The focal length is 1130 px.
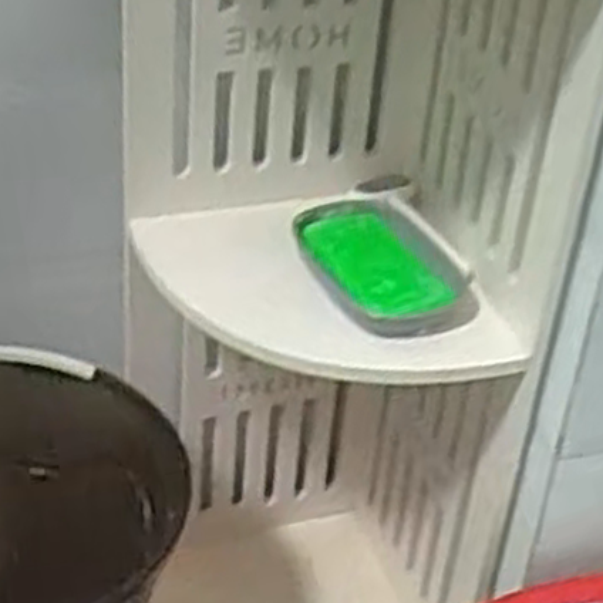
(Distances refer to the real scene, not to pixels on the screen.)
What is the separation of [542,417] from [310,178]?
0.240 metres

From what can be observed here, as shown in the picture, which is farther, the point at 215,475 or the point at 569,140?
the point at 215,475

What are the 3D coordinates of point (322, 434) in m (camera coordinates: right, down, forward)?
(0.018, 0.110, 0.949)

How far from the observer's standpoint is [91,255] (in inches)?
31.09

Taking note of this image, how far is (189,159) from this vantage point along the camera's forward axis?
78.2cm

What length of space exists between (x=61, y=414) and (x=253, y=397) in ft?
0.508

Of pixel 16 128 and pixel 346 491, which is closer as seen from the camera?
pixel 16 128

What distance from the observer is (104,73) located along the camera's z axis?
30.64 inches

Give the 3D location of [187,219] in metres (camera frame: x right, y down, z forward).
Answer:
(-0.077, -0.055, 0.758)

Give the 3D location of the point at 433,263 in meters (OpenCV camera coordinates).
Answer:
(0.082, -0.024, 0.700)

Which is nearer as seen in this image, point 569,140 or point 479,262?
point 569,140

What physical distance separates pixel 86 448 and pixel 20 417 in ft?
0.169

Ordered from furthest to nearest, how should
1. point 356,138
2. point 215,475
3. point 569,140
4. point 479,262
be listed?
point 215,475, point 356,138, point 479,262, point 569,140

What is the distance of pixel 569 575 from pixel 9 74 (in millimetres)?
503

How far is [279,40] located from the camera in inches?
28.07

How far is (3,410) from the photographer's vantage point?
815 millimetres

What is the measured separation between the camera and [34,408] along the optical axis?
2.680 ft

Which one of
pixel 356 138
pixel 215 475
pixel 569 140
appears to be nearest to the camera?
pixel 569 140

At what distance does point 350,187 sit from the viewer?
80.5cm

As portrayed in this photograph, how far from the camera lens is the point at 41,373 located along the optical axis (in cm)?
80.9

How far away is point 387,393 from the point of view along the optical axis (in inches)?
35.55

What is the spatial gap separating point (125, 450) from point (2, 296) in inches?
5.56

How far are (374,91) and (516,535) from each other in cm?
30.9
